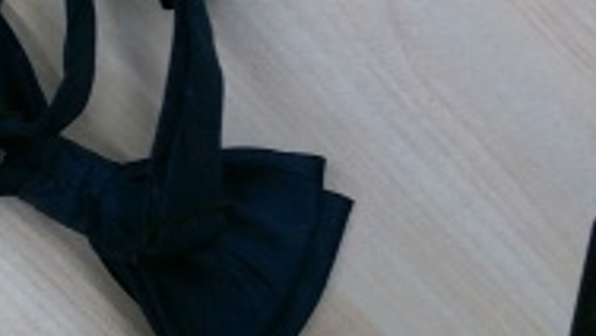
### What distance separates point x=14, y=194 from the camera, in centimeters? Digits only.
13.5

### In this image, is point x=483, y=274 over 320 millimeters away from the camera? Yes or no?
no

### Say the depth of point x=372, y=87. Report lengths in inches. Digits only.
6.6

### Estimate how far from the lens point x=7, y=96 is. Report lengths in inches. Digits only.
5.3

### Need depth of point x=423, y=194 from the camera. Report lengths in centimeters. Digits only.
16.7

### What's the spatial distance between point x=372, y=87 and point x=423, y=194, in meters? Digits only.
0.028

